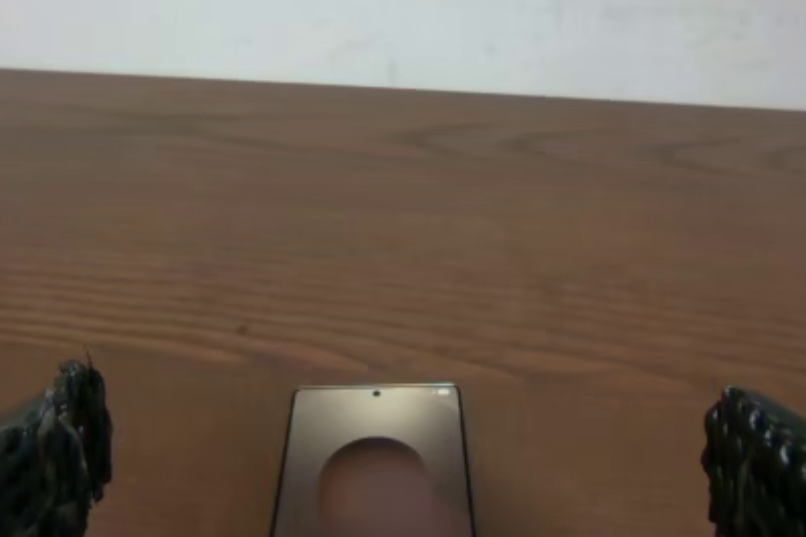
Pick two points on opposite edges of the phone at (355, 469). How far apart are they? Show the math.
Real size ≈ 7.8 cm
Edge pixels: (281, 469), (467, 469)
Size in pixels = 467 - 281 = 186 px
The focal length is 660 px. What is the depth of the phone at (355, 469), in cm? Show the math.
Depth = focal length * real size / size in pixels = 660 * 7.8 / 186 = 27.7 cm
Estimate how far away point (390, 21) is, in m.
0.582
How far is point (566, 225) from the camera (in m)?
0.435
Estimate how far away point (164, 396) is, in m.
0.304
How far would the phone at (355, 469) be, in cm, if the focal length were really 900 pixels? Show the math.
Depth = focal length * real size / size in pixels = 900 * 7.8 / 186 = 37.7 cm
